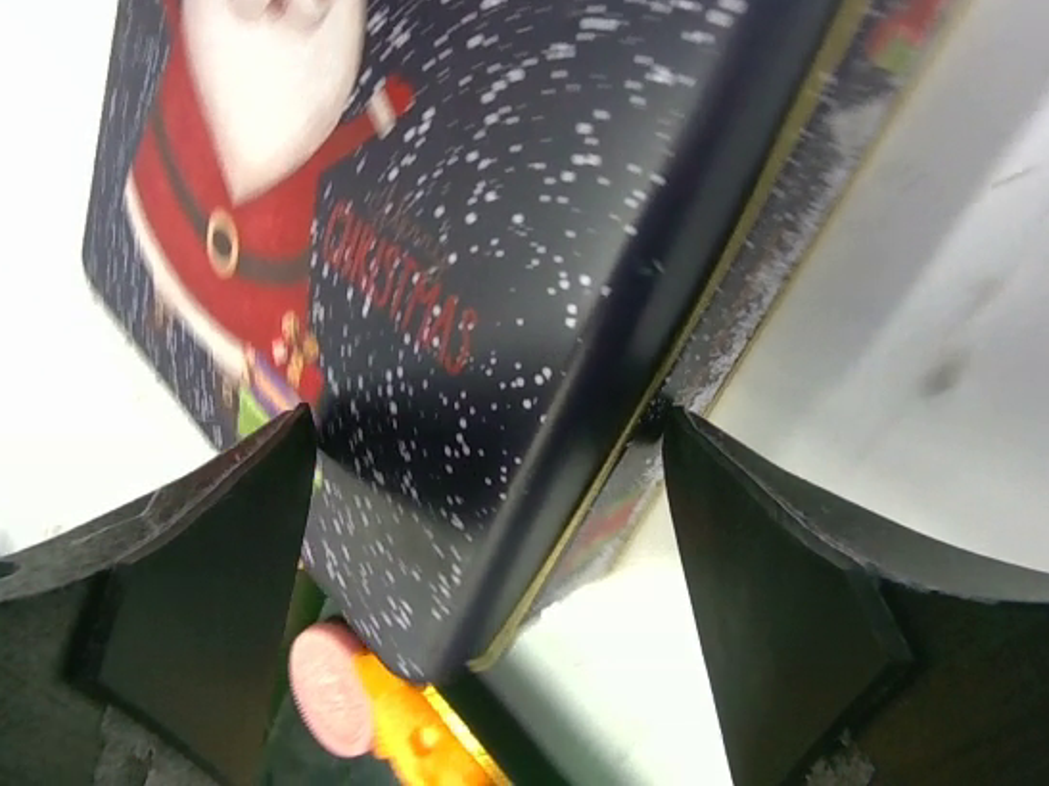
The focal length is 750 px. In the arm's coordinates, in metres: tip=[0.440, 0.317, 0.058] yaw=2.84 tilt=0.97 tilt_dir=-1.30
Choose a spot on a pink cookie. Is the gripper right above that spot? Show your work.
Pink cookie: pixel (332, 698)
Where the gripper would land: (487, 432)
Offset right in the image ≈ -0.101 m
Offset up in the image ≈ -0.115 m
Image right, in the arm's axes = (cos(yaw), sin(yaw)) = (cos(2.84), sin(2.84)) = (-0.955, 0.297)
Image up, in the arm's axes = (-sin(yaw), cos(yaw)) = (-0.297, -0.955)
Move = offset right · image right + offset up · image up = -0.101 · (-0.955, 0.297) + (-0.115) · (-0.297, -0.955) = (0.131, 0.080) m
Target = tip + move = (0.440, 0.317) + (0.131, 0.080) = (0.571, 0.397) m
Distance to move = √(0.131² + 0.080²) = 0.153 m
Lined up (within 0.02 m)? 0.153 ≥ 0.02, so no
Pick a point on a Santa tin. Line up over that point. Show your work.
Santa tin: pixel (465, 138)
Where the gripper would land: (487, 432)
Offset right in the image ≈ 0.015 m (measured parallel to the ground, though from here the point appears left of the landing spot)
Offset up in the image ≈ 0.053 m
Image right, in the arm's axes = (cos(yaw), sin(yaw)) = (cos(2.84), sin(2.84)) = (-0.955, 0.297)
Image up, in the arm's axes = (-sin(yaw), cos(yaw)) = (-0.297, -0.955)
Move = offset right · image right + offset up · image up = 0.015 · (-0.955, 0.297) + 0.053 · (-0.297, -0.955) = (-0.030, -0.046) m
Target = tip + move = (0.440, 0.317) + (-0.030, -0.046) = (0.410, 0.271) m
Distance to move = √((-0.030)² + (-0.046)²) = 0.055 m
Lined up before moving (within 0.02 m)? 0.055 ≥ 0.02, so no
